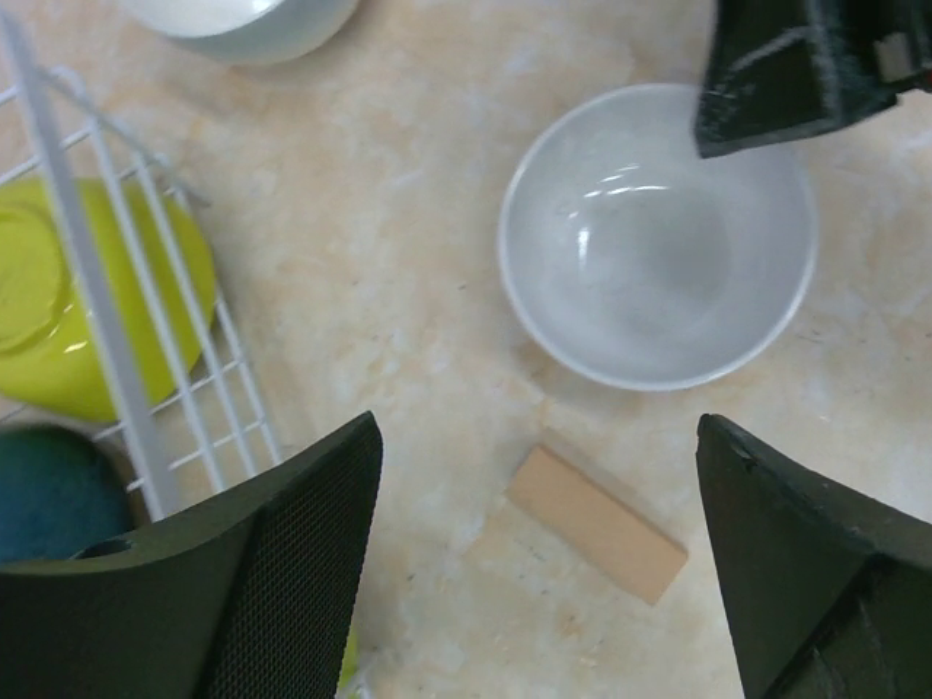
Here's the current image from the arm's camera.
[request] Would tapping the dish rack near x=37, y=131 from the left move it closer to the middle of the image?
[reply] Yes
[request] Say someone nudges the round lime green bowl near x=8, y=305 straight away from the middle of the picture. Would it slide left or right?
[reply] Left
[request] Turning the picture 90 degrees anticlockwise into portrait, which half would hold the dish rack near x=37, y=131, the bottom or top?
[reply] Bottom
